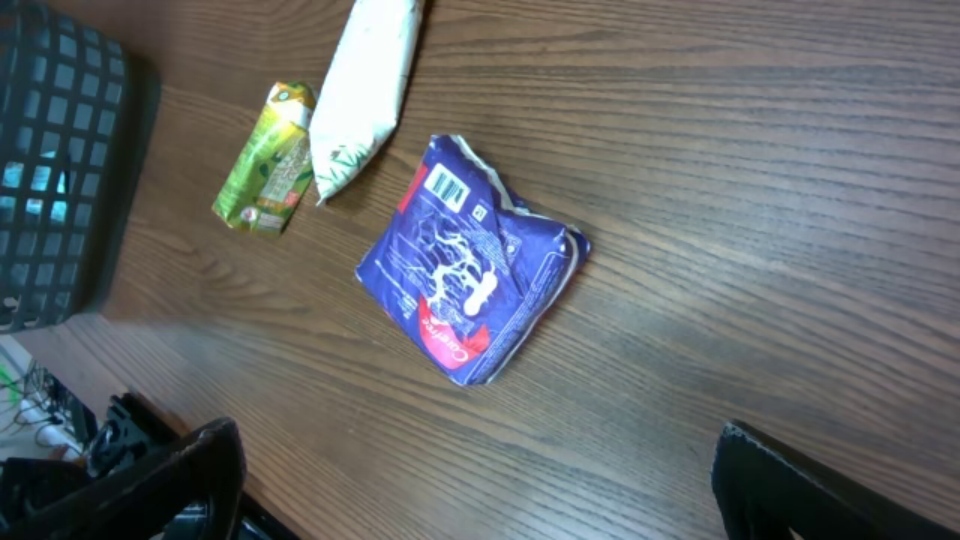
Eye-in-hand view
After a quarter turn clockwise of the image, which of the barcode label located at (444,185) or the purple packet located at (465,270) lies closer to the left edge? the purple packet
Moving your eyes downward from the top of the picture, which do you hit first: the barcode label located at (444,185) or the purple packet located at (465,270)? the barcode label
